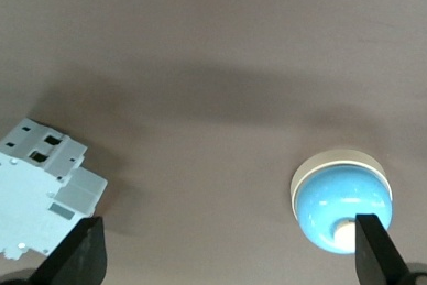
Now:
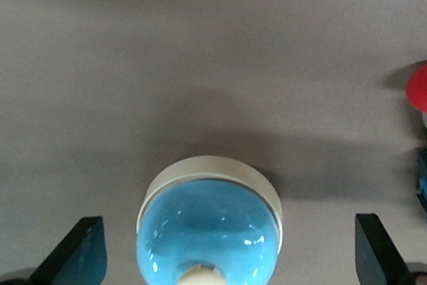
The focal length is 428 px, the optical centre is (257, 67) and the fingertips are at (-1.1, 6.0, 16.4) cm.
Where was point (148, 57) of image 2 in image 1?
[308, 84]
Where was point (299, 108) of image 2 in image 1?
[407, 116]
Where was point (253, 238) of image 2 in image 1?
[376, 201]
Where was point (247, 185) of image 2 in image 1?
[369, 167]
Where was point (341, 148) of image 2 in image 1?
out of view
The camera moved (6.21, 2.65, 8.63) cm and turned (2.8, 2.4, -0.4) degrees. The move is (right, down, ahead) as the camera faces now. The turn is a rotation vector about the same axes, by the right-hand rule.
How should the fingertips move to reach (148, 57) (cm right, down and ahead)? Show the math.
In image 1: (308, 84)
Lens distortion: small
Without the rotation = (308, 84) rotated by (-2.8, -2.4, 0.4) degrees = (290, 105)
Shift in x = 290 - 148 = 142 px
Pixels from centre = 290 - 257 = 33 px
Depth = (focal length * move right - pixels from centre * move ahead) / shift = (428 * 6.21 - 33 * 8.63) / 142 = (2657.88 - 284.79) / 142 = 2373.09 / 142 = 16.7 cm
Right of the camera = (x - centre x) * depth / focal length = (148 - 257) * 16.7 / 428 = -4.3 cm
Down from the camera = (y - centre y) * depth / focal length = (57 - 67) * 16.7 / 428 = -0.4 cm
Offset = (right, down, depth) - fingertips = (-4.3, -0.4, 16.7) - (-1.1, 6.0, 16.4) = (-3.2, -6.4, 0.3) cm
Between the fingers? no
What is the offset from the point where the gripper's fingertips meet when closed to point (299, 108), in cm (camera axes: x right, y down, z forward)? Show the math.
In image 1: (407, 116)
Lens distortion: small
Without the rotation = (407, 116) rotated by (-2.8, -2.4, 0.4) degrees = (388, 137)
Shift in x = 388 - 299 = 89 px
Pixels from centre = 388 - 257 = 131 px
Depth = (focal length * move right - pixels from centre * move ahead) / shift = (428 * 6.21 - 131 * 8.63) / 89 = (2657.88 - 1130.53) / 89 = 1527.35 / 89 = 17.2 cm
Right of the camera = (x - centre x) * depth / focal length = (299 - 257) * 17.2 / 428 = 1.7 cm
Down from the camera = (y - centre y) * depth / focal length = (108 - 67) * 17.2 / 428 = 1.6 cm
Offset = (right, down, depth) - fingertips = (1.7, 1.6, 17.2) - (-1.1, 6.0, 16.4) = (2.8, -4.4, 0.8) cm
Between the fingers? no
